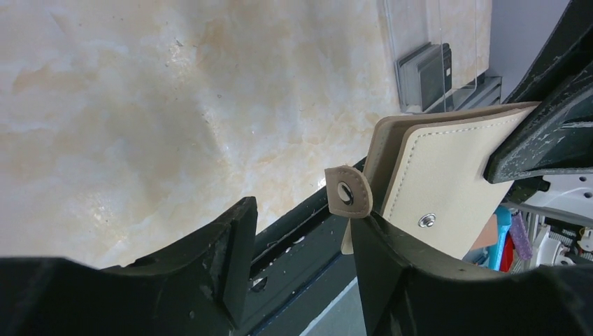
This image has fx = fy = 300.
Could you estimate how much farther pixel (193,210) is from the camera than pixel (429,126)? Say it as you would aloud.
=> One hundred thirty-six millimetres.
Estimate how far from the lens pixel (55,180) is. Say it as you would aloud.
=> One hundred eighty-one millimetres.
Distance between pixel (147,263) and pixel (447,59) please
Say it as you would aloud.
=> Four hundred forty-five millimetres.
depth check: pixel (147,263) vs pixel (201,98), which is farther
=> Pixel (201,98).
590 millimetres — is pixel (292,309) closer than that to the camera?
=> Yes.
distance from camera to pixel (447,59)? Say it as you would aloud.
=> Four hundred seven millimetres.
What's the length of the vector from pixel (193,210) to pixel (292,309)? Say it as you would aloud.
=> One hundred seventy-seven millimetres.
